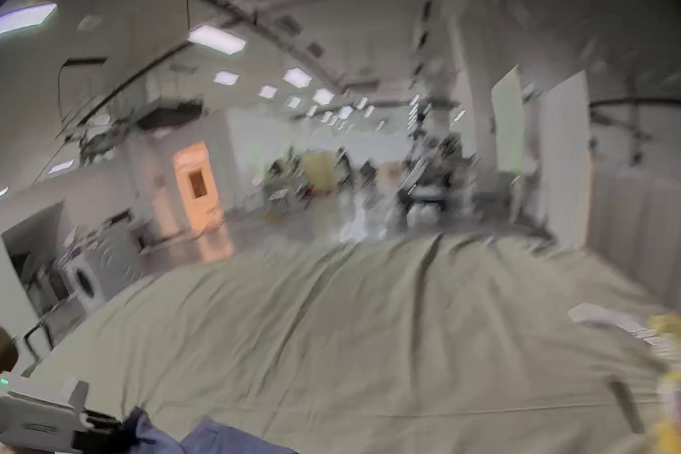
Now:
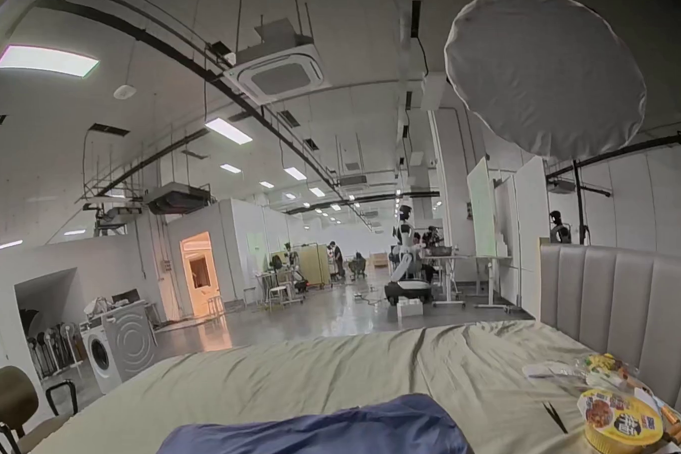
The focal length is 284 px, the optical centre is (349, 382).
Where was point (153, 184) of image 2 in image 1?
[139, 102]
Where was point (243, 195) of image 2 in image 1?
[241, 105]
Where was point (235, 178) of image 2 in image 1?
[230, 88]
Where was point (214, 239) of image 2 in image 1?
[210, 149]
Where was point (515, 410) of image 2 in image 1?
[569, 377]
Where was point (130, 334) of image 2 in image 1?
[113, 259]
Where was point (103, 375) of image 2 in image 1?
[89, 304]
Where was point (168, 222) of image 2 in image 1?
[159, 138]
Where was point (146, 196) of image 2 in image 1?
[131, 116]
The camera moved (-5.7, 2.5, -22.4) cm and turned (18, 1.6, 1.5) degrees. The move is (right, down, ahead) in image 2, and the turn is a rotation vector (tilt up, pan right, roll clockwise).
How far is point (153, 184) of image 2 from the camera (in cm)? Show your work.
In image 1: (139, 102)
Lens distortion: too large to triangulate
Depth ≈ 496.7 cm
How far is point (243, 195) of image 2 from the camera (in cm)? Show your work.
In image 1: (241, 105)
Lens distortion: too large to triangulate
Depth ≈ 629.7 cm
